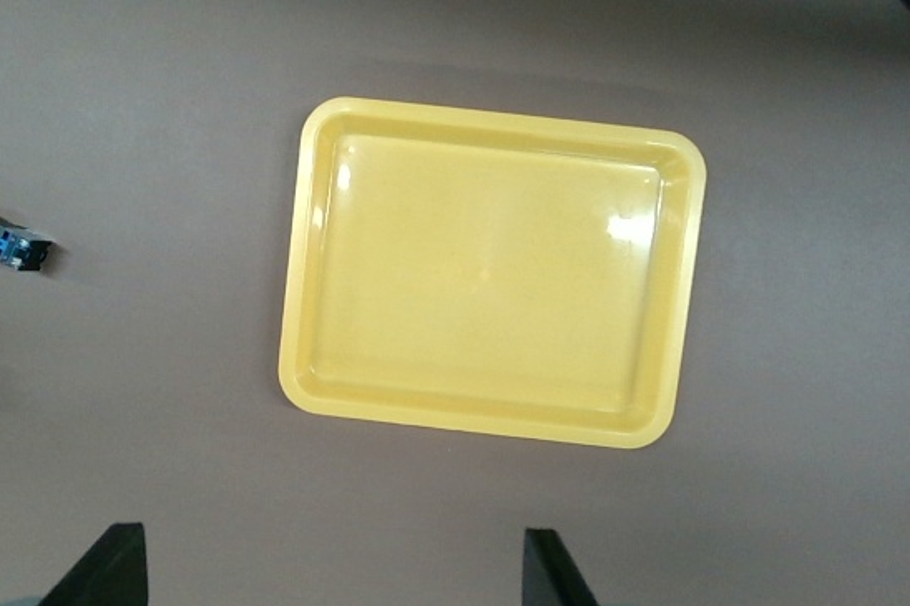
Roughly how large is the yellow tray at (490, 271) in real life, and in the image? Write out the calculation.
Physical span ≈ 33.3 cm
Opposite edges: (290, 250), (688, 295)
Span in pixels = sqrt((688 - 290)^2 + (295 - 250)^2) = 401 px
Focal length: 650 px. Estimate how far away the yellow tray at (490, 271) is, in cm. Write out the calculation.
Depth = focal length * physical span / span in pixels = 650 * 33.3 / 401 = 54.0 cm
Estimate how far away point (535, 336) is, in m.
0.559
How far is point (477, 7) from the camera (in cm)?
54.4
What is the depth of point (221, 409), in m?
0.575
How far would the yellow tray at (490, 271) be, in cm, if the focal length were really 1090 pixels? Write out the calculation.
Depth = focal length * physical span / span in pixels = 1090 * 33.3 / 401 = 90.5 cm
